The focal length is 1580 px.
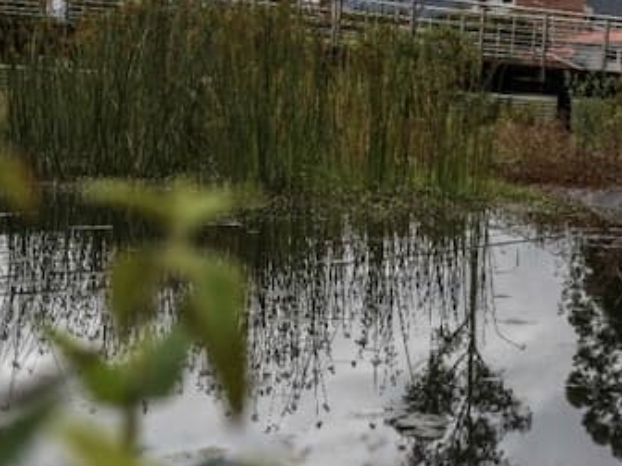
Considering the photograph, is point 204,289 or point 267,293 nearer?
point 204,289

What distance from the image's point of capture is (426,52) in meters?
8.95

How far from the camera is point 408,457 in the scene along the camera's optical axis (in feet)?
10.5

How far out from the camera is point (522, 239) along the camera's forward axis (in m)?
7.56

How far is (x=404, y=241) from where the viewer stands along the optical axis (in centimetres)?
682

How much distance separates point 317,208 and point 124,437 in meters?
7.11

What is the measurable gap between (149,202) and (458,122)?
8268 millimetres

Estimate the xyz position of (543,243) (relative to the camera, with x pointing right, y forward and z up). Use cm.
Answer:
(109, 750, -5)

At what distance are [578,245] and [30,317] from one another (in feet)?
11.9

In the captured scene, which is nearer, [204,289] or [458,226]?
[204,289]

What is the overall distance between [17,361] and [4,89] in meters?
4.39

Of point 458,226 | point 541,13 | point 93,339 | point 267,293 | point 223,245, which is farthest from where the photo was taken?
point 541,13

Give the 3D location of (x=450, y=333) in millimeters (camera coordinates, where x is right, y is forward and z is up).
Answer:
(424, 4811, -306)

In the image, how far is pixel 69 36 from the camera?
9.47 m

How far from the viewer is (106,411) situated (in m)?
3.23

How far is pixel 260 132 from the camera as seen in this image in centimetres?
781

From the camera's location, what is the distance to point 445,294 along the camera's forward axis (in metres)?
5.58

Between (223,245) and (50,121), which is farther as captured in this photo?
(50,121)

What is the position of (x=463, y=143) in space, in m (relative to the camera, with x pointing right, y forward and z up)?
(0.84, 8.72, 0.49)

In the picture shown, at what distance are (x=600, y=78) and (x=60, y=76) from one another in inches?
363

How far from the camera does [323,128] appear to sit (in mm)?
8148

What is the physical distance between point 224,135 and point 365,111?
1.02 metres

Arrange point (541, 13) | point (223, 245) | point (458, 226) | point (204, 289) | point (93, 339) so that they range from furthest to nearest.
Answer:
point (541, 13)
point (458, 226)
point (223, 245)
point (93, 339)
point (204, 289)
